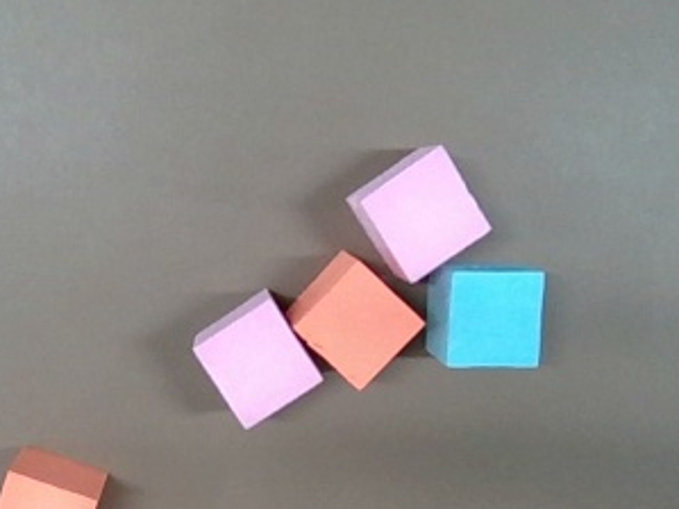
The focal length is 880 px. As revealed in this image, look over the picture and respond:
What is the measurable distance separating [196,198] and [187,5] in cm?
12.4

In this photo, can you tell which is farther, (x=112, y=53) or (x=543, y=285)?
(x=543, y=285)

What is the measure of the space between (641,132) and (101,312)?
0.386 m

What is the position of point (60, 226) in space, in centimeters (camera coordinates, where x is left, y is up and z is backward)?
(19.0, 2.0, -58.6)

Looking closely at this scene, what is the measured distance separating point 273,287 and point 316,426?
0.104 metres

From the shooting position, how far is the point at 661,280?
0.653 m

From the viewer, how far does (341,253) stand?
60.0 centimetres

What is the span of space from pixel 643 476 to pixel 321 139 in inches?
13.35

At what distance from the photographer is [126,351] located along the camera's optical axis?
600 millimetres

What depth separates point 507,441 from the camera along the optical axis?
0.647m

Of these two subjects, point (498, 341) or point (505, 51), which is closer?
point (498, 341)

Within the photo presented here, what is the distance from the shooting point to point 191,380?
609 millimetres

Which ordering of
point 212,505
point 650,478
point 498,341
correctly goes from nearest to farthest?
point 498,341, point 212,505, point 650,478

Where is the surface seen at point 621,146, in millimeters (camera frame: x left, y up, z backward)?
(-187, 70, -640)

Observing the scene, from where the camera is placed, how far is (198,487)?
2.018ft

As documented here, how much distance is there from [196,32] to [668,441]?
0.441 meters

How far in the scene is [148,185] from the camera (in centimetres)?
59.4

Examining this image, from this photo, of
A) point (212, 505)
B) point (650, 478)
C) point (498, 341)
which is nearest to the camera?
point (498, 341)

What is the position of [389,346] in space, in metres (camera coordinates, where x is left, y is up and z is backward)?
(-0.030, -0.059, -0.565)

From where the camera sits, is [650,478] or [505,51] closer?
[505,51]

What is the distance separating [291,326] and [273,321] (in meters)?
0.015

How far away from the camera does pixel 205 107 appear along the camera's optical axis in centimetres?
59.6

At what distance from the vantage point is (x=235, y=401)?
0.554 m
